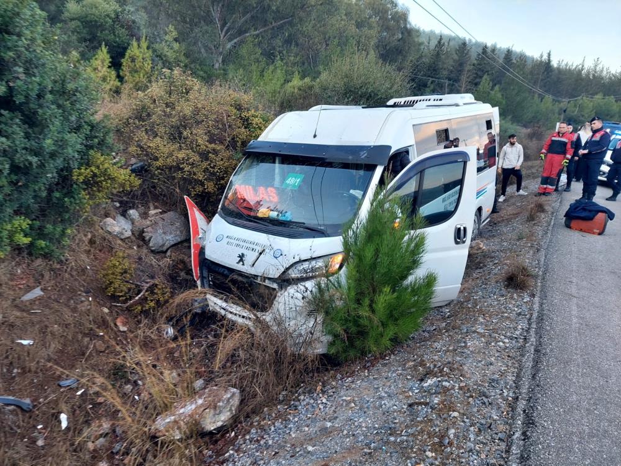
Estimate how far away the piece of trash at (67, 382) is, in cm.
406.4
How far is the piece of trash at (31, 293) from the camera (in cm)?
466.4
